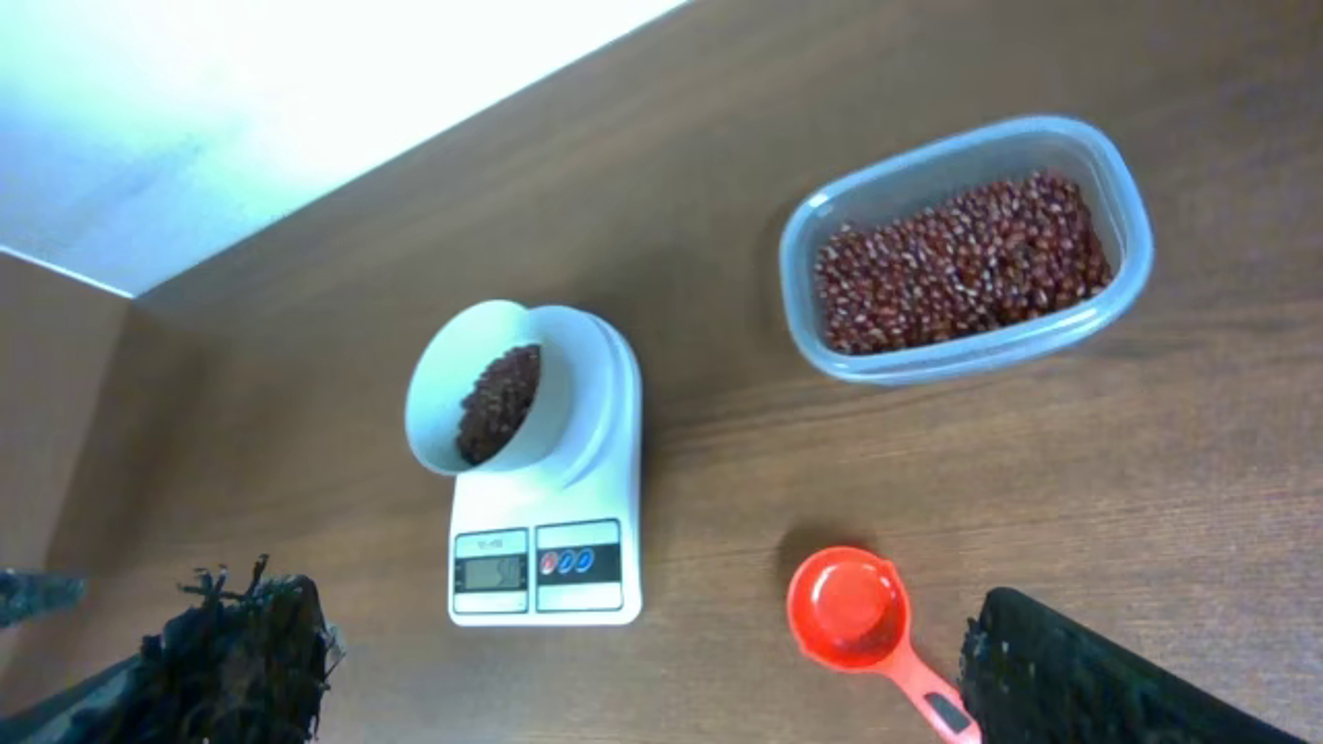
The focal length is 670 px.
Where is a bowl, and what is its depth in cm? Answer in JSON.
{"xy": [1022, 145], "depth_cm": 32.8}
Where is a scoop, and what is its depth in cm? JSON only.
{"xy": [848, 602], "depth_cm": 34.1}
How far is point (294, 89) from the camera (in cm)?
68.0
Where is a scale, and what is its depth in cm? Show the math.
Location: (544, 515)
Edges: (545, 306), (545, 625)
Size in pixels = 625 - 306 = 319 px
Physical size ≈ 21.9 cm
Distance = focal length * physical size / size in pixels = 670 * 21.9 / 319 = 46.0 cm
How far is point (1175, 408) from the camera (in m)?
0.315
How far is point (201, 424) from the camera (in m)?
0.774
